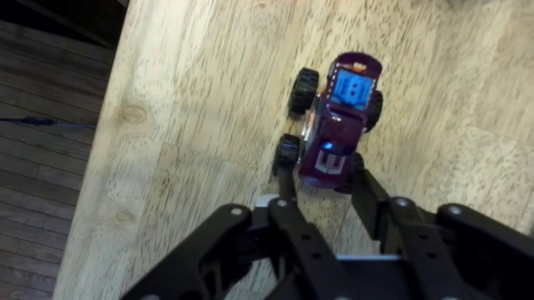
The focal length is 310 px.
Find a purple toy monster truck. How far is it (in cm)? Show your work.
Pixel: (342, 109)
Endpoints: (313, 185), (349, 52)
Size in pixels = √((349 − 313)² + (185 − 52)²) = 138 px
Real size ≈ 7.0 cm
Distance from the camera = focal length × real size ÷ size in pixels = 310 × 7.0 ÷ 138 = 15.7 cm
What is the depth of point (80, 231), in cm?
20.0
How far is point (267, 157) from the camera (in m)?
0.200
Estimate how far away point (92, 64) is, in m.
1.039
